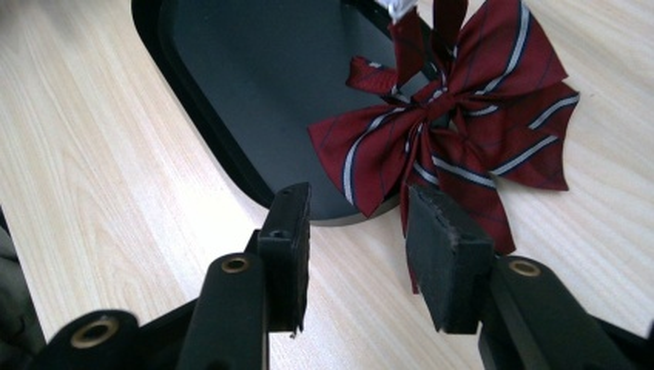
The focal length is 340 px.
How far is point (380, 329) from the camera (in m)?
0.195
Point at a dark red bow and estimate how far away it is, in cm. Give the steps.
Position in the image: (475, 130)
Endpoints: (401, 193), (540, 28)
Size in pixels = sqrt((540 - 401)^2 + (193 - 28)^2) = 216 px
Actual size: about 10.5 cm
Distance from the camera = focal length * actual size / size in pixels = 340 * 10.5 / 216 = 16.5 cm
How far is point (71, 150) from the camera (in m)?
0.281
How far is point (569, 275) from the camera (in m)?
0.181
